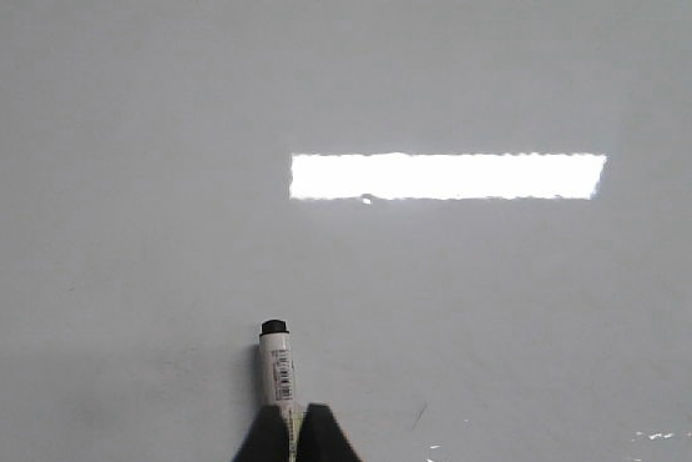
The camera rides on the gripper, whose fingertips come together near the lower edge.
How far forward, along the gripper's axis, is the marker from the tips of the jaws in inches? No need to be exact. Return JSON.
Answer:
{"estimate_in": 7}
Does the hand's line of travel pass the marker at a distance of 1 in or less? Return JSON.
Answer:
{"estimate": false}
